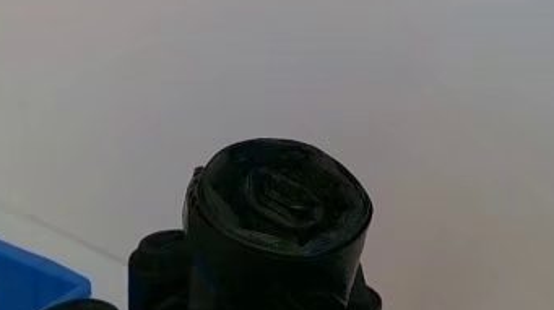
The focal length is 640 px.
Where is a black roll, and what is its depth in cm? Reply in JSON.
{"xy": [277, 215], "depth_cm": 14.2}
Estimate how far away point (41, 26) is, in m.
0.60
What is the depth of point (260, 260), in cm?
13.2
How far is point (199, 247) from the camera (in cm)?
14.2
